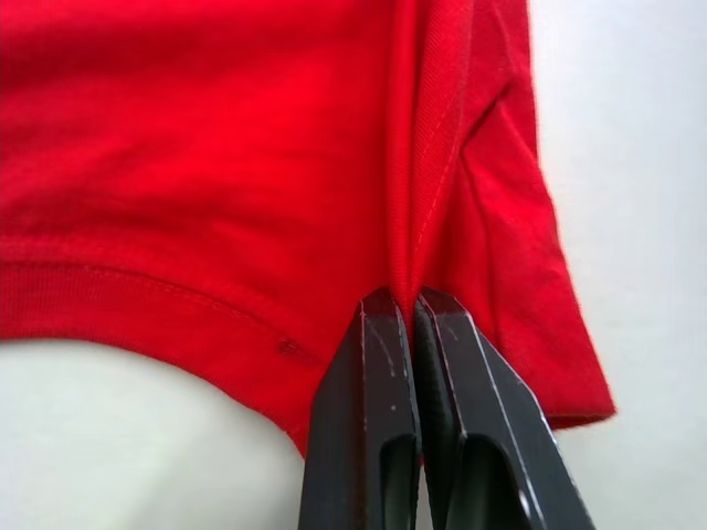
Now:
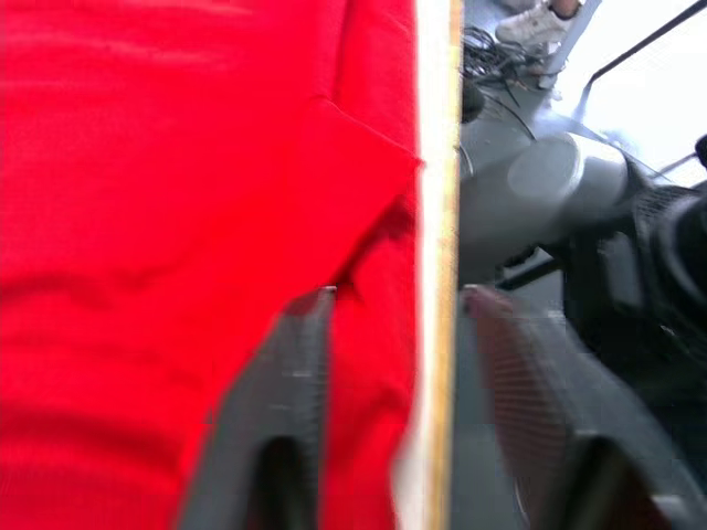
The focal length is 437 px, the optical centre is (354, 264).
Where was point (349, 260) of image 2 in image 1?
moved
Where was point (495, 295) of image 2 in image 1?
on the gripper
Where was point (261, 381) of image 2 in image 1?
on the gripper
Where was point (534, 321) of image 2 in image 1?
on the gripper
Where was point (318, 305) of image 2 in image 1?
moved
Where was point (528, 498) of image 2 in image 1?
on the gripper
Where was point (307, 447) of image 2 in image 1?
on the gripper
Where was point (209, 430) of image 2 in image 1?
on the gripper
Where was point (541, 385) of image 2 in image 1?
on the gripper
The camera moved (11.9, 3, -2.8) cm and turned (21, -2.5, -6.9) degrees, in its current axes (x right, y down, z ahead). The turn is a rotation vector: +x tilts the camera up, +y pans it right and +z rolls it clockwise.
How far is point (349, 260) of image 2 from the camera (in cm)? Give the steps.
In image 1: it moved, so can't triangulate
Depth by eye ≈ 12.5 cm
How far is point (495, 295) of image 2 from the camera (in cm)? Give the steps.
In image 1: it moves with the camera, so can't triangulate
Depth by eye ≈ 8.9 cm
